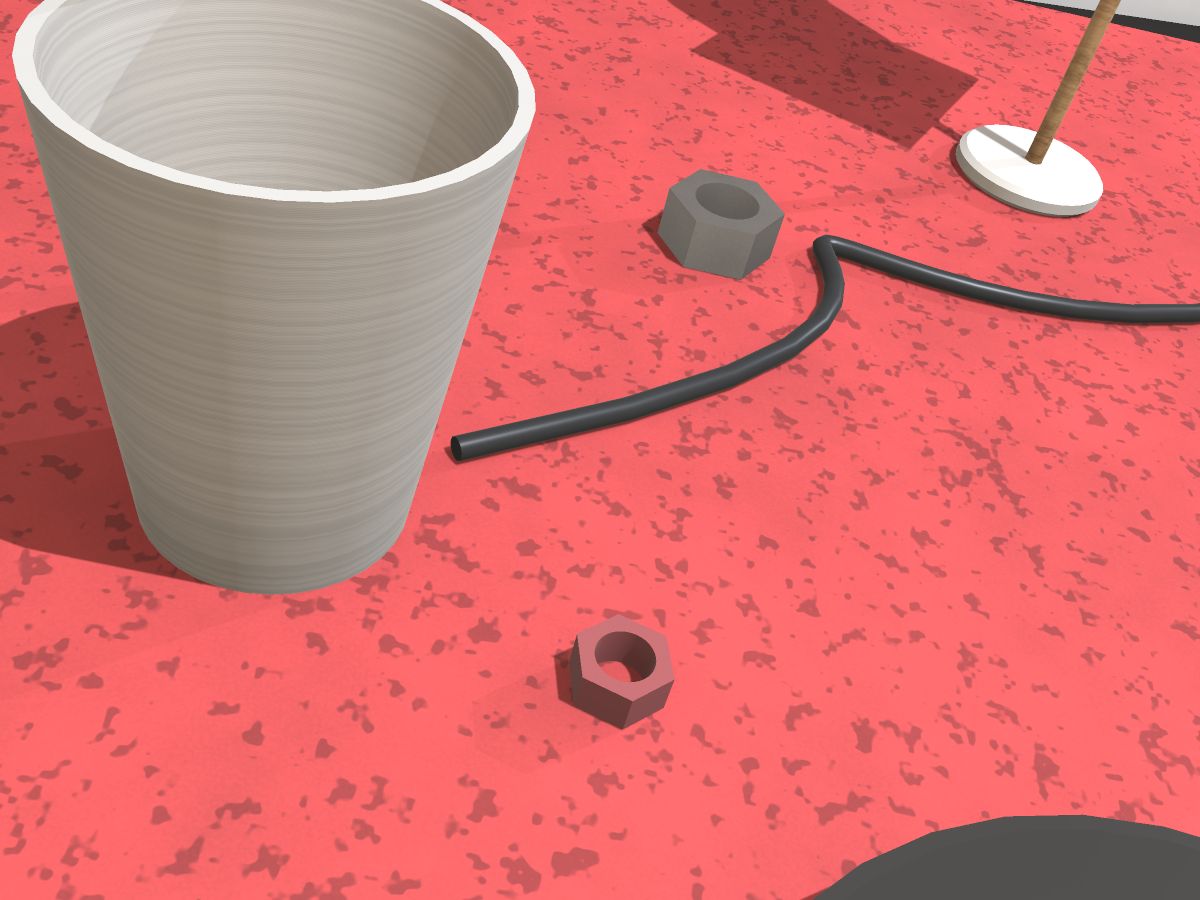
Comparing the cup at pixel (269, 295) and the point at (13, 483), the more distant object is the point at (13, 483).
The front-to-back separation from the point at (865, 892) back to the nut at pixel (628, 651) is 5cm.
The point at (1153, 831) sits 23cm from the camera.
The point at (323, 73) lies at roughly 25cm from the camera.
Measured from the camera, the point at (820, 302) sits behind the point at (165, 42) by 14cm.
The camera is separated from the point at (418, 335) by 22cm.
